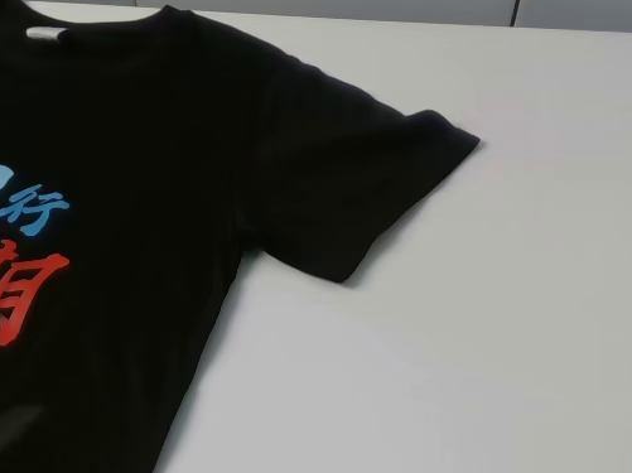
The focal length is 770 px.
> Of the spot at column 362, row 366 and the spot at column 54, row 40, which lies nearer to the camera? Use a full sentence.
Between the spot at column 362, row 366 and the spot at column 54, row 40, the one closer to the camera is the spot at column 362, row 366.
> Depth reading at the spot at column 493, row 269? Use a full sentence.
The range from the camera to the spot at column 493, row 269 is 47.4 centimetres.
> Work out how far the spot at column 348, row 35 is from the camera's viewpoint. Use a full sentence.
In camera coordinates, the spot at column 348, row 35 has a depth of 61.5 centimetres.
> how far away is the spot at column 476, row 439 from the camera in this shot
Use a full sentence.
Looking through the camera, the spot at column 476, row 439 is about 40.1 centimetres away.
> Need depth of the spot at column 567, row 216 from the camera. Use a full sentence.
From the viewpoint of this photo, the spot at column 567, row 216 is 50.4 centimetres away.
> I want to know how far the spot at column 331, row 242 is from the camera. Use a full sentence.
The camera is separated from the spot at column 331, row 242 by 48.1 centimetres.
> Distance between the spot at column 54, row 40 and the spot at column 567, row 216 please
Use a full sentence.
The estimated distance from the spot at column 567, row 216 to the spot at column 54, row 40 is 38.9 centimetres.
